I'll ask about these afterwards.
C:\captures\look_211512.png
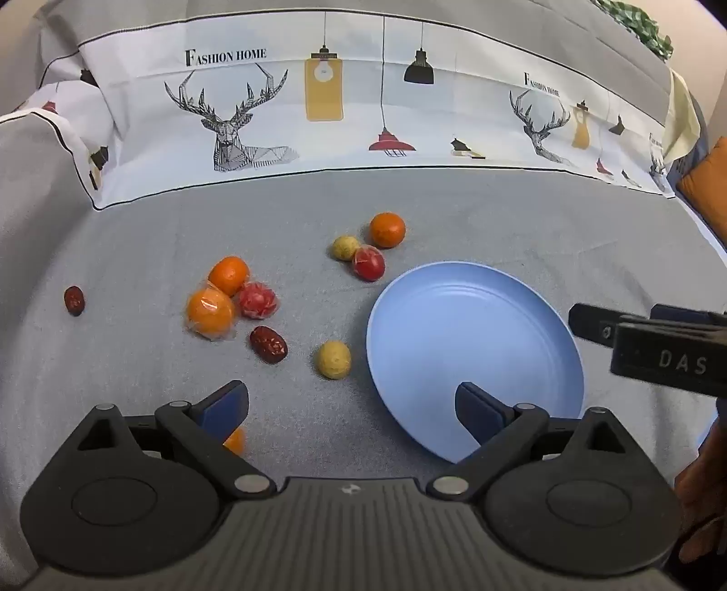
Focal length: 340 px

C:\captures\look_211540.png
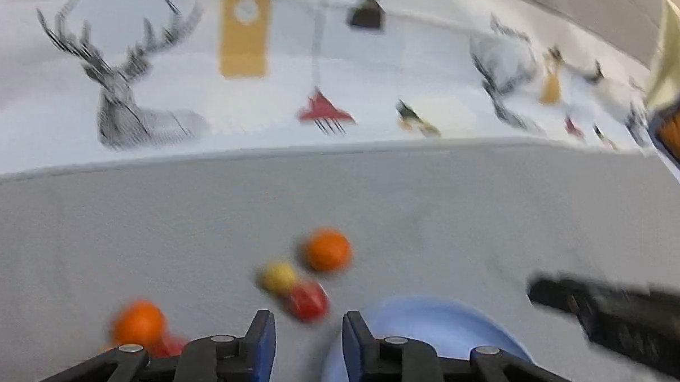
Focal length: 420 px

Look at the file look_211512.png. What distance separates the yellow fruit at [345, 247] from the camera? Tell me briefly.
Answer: Maybe 33.4cm.
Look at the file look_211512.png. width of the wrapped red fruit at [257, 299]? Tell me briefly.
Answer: Approximately 3.6cm.
